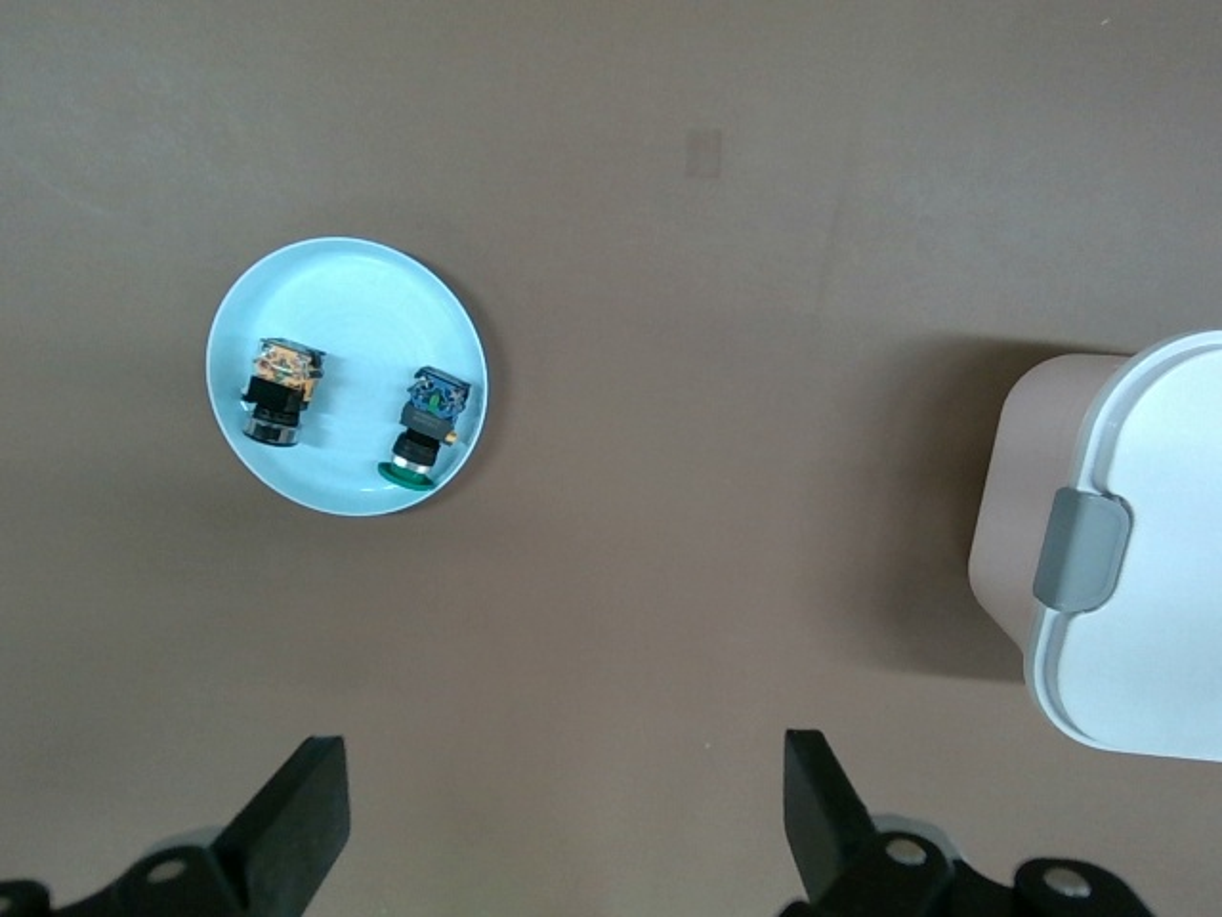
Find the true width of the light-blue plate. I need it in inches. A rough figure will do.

7in

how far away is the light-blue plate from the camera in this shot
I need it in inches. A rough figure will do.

19in

